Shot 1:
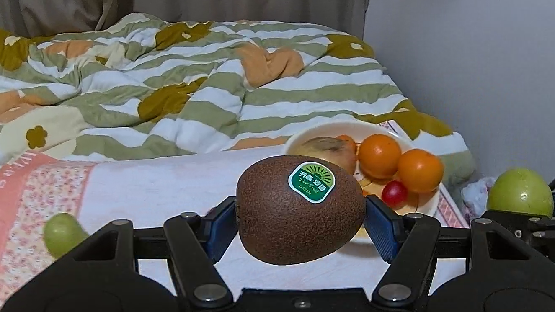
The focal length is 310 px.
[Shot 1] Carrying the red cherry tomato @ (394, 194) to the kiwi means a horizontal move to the left in the frame.
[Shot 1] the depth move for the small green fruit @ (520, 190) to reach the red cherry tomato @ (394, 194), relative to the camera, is farther
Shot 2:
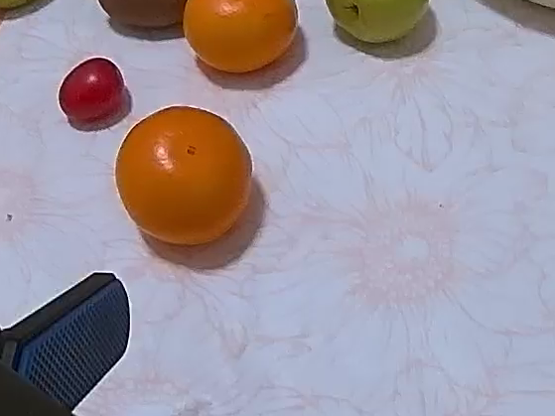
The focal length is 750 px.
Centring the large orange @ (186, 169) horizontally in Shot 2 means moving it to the right.
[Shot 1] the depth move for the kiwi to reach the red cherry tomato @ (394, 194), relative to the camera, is farther
